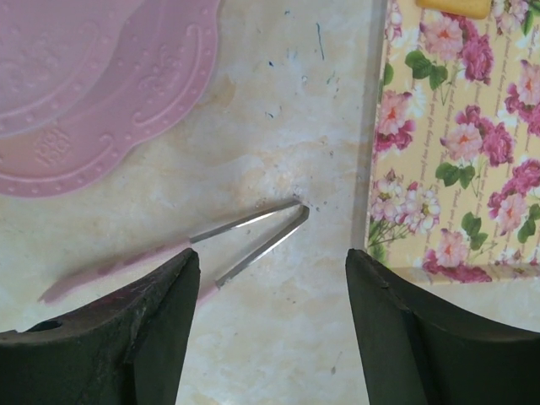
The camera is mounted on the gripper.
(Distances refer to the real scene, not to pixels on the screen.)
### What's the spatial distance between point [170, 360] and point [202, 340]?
7.0 inches

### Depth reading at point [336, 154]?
10.7 inches

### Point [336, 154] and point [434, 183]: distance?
3.4 inches

